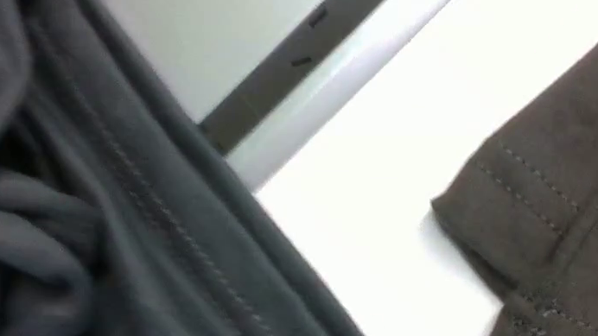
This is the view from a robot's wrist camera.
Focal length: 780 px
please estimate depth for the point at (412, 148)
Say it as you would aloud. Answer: eighteen centimetres
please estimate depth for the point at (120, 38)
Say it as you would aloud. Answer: nineteen centimetres
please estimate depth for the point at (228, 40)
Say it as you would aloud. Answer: nineteen centimetres
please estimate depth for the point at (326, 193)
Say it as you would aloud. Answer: eighteen centimetres
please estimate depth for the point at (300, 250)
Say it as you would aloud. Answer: eighteen centimetres
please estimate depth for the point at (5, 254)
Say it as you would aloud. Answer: sixteen centimetres
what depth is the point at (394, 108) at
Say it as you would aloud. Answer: eighteen centimetres
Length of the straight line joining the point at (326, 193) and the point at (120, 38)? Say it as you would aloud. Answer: six centimetres
